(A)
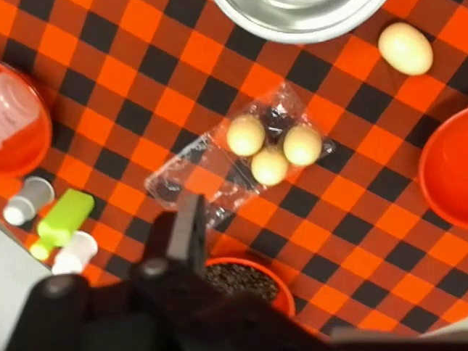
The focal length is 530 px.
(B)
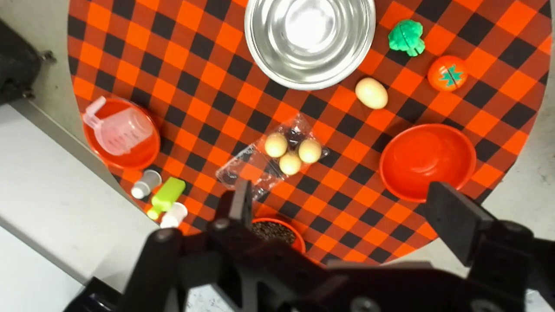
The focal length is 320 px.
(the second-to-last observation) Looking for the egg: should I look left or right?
right
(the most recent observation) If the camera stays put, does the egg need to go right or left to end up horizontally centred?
left
